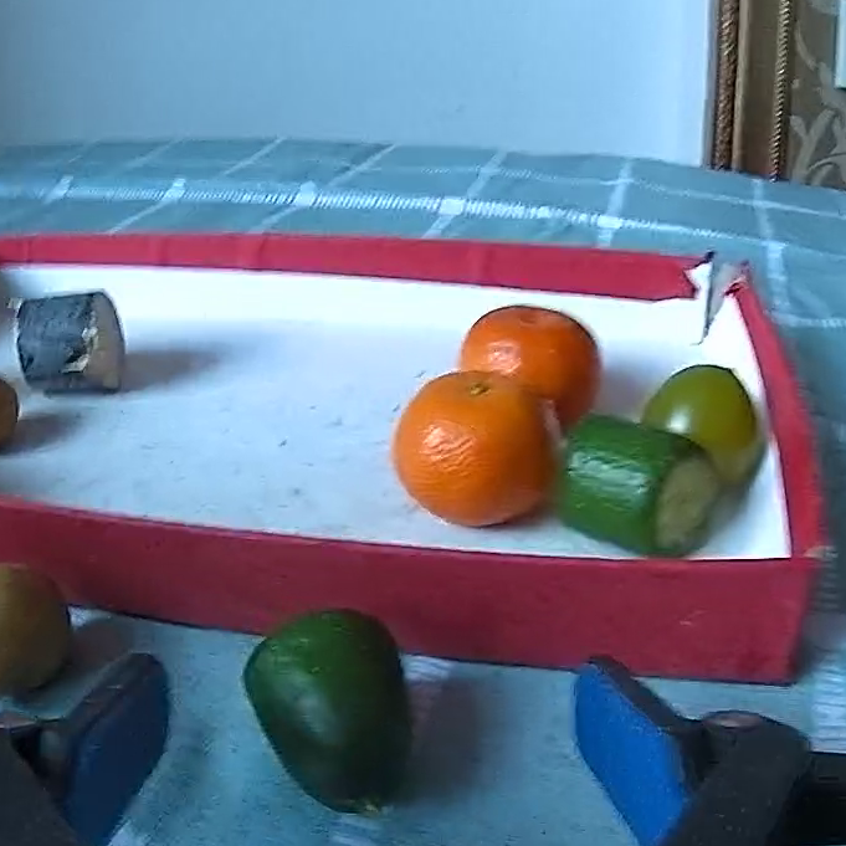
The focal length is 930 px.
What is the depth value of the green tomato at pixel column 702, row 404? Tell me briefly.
That's 238 millimeters.
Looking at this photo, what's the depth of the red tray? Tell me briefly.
Its depth is about 257 millimeters.
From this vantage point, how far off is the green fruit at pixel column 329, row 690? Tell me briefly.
Roughly 161 millimeters from the viewpoint.
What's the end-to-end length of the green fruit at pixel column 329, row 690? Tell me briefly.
It's 38 millimeters long.
